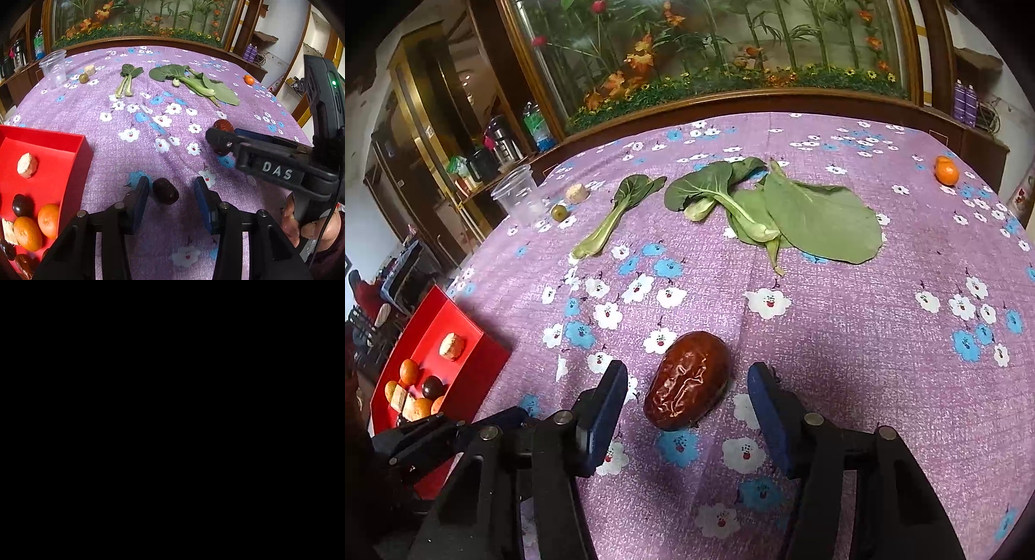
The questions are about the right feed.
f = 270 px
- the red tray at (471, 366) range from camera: 150 mm
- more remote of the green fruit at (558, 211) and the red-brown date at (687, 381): the green fruit
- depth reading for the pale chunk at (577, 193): 332 mm
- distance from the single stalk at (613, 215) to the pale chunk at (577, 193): 115 mm
